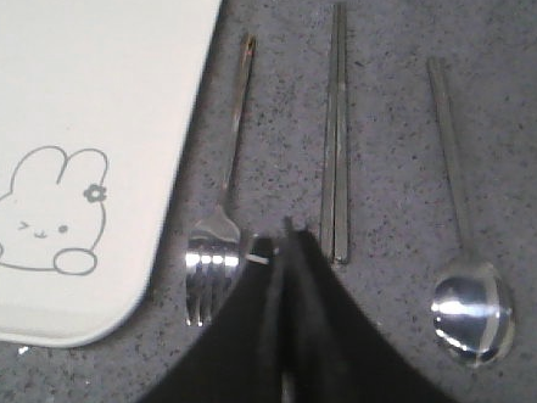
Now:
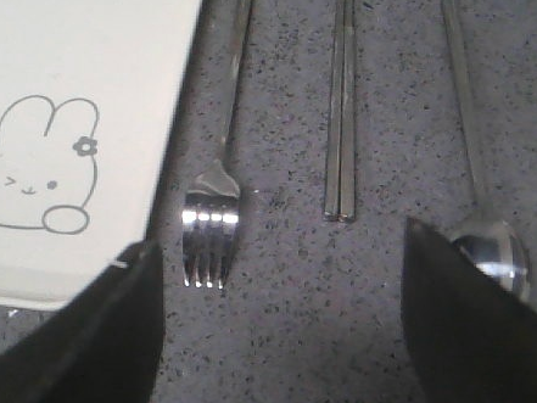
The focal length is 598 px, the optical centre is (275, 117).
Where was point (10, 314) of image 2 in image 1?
[20, 351]
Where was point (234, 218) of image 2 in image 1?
[234, 260]
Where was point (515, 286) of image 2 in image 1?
[501, 326]
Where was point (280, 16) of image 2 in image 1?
[278, 73]
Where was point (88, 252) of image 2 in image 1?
[95, 293]
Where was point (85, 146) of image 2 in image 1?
[95, 193]
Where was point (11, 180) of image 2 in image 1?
[24, 225]
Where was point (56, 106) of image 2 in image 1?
[68, 156]
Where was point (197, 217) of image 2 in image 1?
[200, 259]
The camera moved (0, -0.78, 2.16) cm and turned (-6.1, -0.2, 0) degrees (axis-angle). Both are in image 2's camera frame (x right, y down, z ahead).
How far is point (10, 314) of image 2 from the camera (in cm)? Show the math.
Match in image 1: (20, 351)
Lens distortion: small
Without the rotation = (20, 351) rotated by (6.1, 0.2, 0) degrees = (31, 280)
Disparity in y = 280 - 314 = -34 px
Pixels from centre = 280 - 117 = 163 px
Depth = (focal length · move down - pixels from centre · move ahead) / disparity = (598 · (-0.78) - 163 · 2.16) / (-34) = (-466.44 - 352.08) / (-34) = -818.52 / (-34) = 24.1 cm
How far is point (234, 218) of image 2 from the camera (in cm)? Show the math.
Match in image 1: (234, 260)
Lens distortion: small
Without the rotation = (234, 260) rotated by (6.1, 0.2, 0) degrees = (237, 194)
Disparity in y = 194 - 218 = -24 px
Pixels from centre = 194 - 117 = 77 px
Depth = (focal length · move down - pixels from centre · move ahead) / disparity = (598 · (-0.78) - 77 · 2.16) / (-24) = (-466.44 - 166.32) / (-24) = -632.76 / (-24) = 26.4 cm
